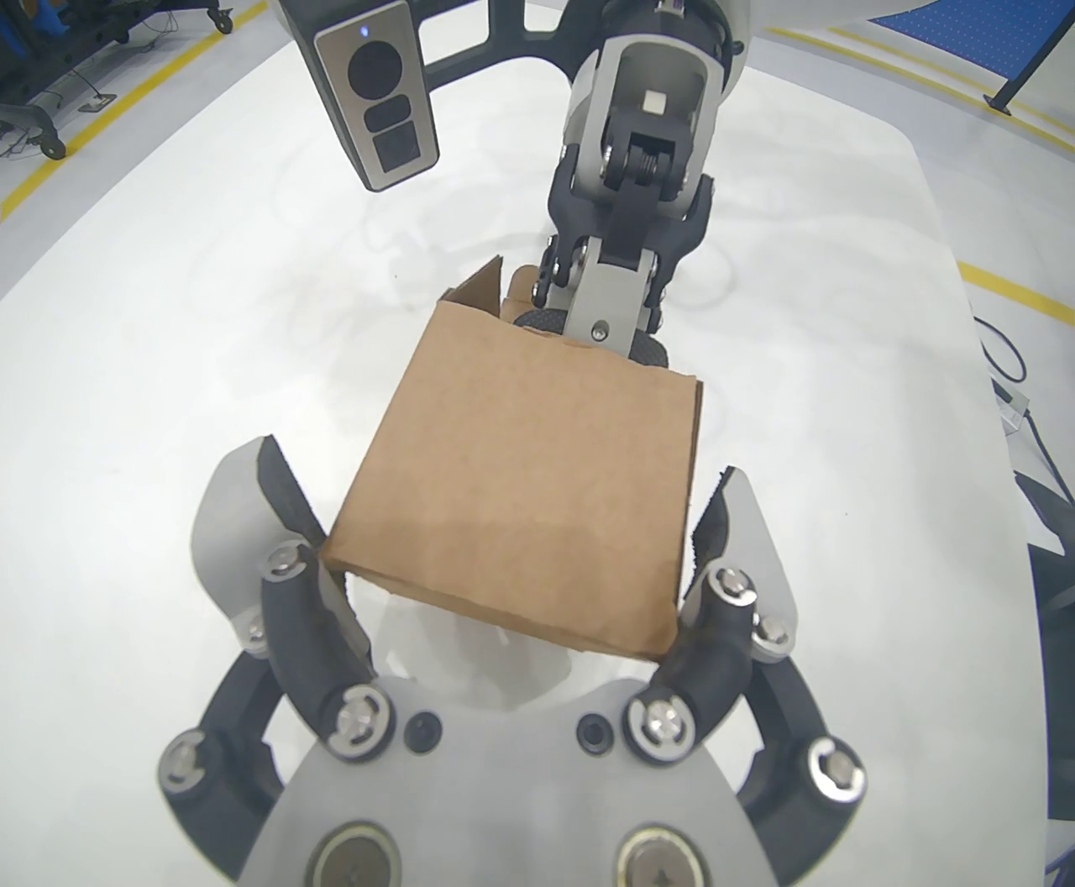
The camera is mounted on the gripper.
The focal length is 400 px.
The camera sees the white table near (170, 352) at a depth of 7.7 inches.
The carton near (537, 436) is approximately 3.3 inches in width.
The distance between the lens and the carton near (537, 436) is 4.2 inches.
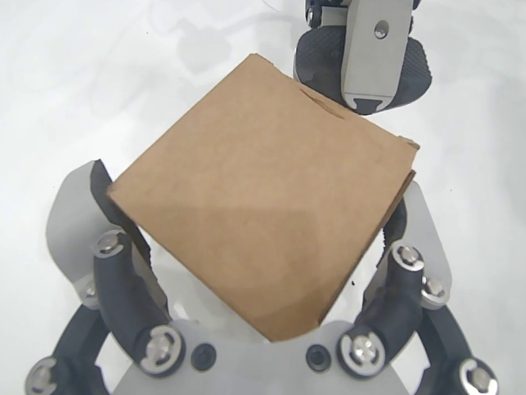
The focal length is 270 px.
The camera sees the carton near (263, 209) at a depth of 3.6 inches.
